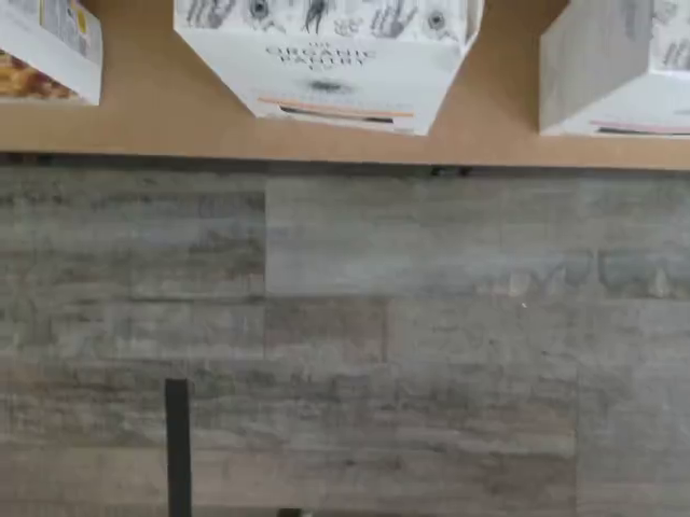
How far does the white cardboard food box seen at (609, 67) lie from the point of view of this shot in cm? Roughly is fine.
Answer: 31cm.
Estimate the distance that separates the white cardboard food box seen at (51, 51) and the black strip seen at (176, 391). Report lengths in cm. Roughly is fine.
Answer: 27cm.
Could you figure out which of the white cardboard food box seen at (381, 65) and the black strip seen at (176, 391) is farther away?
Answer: The black strip.
